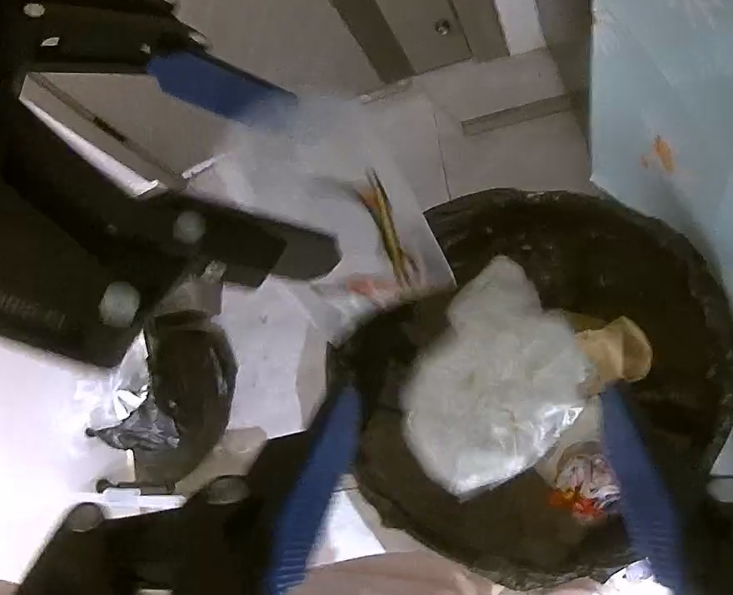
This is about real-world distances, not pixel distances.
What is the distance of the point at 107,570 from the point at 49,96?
1.16 metres

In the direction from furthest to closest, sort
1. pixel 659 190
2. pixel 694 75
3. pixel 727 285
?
pixel 659 190 → pixel 727 285 → pixel 694 75

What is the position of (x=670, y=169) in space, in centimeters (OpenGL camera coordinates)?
(17.8, 7.6, -25.8)

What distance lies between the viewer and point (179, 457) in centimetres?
91.0

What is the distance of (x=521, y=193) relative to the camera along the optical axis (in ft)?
0.99

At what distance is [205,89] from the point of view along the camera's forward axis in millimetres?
149

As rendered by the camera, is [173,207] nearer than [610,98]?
Yes

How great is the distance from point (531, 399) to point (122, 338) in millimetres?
246

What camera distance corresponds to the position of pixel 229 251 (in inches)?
4.42

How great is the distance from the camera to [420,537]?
0.920ft

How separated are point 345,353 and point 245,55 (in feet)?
2.62

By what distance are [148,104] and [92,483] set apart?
0.80 m

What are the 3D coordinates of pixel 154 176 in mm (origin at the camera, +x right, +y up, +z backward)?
(-553, 292, -1203)

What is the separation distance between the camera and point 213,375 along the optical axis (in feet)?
3.27

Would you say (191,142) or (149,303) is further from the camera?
(191,142)

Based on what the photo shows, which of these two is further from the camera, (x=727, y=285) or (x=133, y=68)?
(x=727, y=285)

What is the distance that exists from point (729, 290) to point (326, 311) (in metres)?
0.20

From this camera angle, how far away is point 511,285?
351mm

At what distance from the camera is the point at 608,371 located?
1.002 feet

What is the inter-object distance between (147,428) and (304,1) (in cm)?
80.1

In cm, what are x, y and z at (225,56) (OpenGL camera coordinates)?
(-29.8, 46.1, -90.2)

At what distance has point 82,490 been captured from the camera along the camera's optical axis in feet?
2.94

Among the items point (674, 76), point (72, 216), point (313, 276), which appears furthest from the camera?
point (674, 76)
